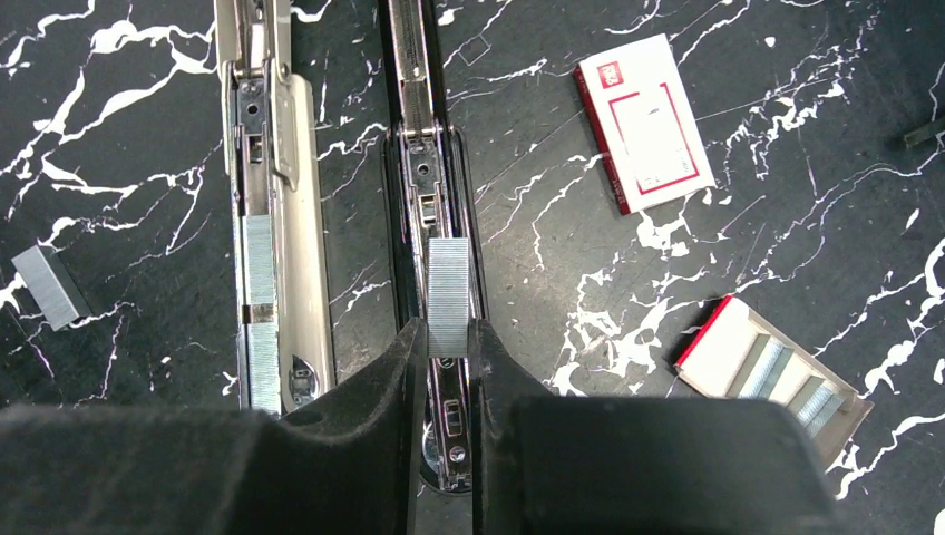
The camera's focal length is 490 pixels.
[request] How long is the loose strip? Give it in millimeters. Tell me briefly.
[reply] Somewhere around 37 mm.
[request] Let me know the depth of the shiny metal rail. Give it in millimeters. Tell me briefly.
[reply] Approximately 183 mm.
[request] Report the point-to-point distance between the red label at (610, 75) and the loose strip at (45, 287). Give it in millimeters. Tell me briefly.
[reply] Roughly 255 mm in a straight line.
